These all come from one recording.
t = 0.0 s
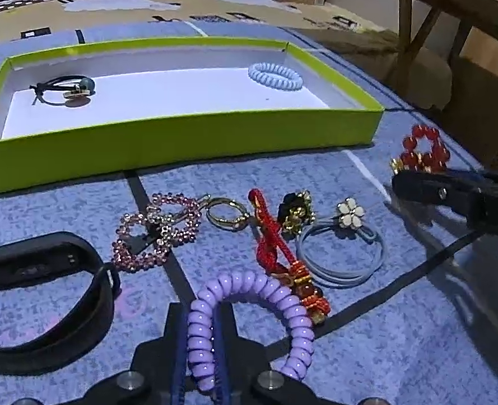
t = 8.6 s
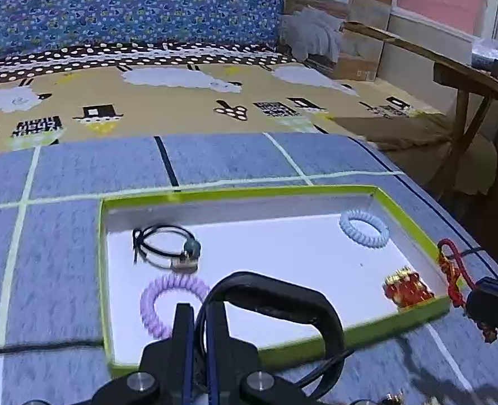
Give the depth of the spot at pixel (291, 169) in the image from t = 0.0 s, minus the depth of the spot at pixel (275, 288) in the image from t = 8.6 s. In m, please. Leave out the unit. 0.081
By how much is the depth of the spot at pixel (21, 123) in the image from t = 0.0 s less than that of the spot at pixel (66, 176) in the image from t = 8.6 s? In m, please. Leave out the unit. 0.129
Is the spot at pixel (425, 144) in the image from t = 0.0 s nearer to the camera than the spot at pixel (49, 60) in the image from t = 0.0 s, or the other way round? spot at pixel (49, 60) in the image from t = 0.0 s
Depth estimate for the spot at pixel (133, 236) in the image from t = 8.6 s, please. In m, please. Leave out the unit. 0.269
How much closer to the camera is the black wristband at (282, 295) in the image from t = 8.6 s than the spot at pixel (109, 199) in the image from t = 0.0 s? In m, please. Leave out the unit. 0.030
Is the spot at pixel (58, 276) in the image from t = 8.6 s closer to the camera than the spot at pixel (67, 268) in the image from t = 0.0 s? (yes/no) No
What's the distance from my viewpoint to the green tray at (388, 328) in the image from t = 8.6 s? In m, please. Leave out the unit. 0.222
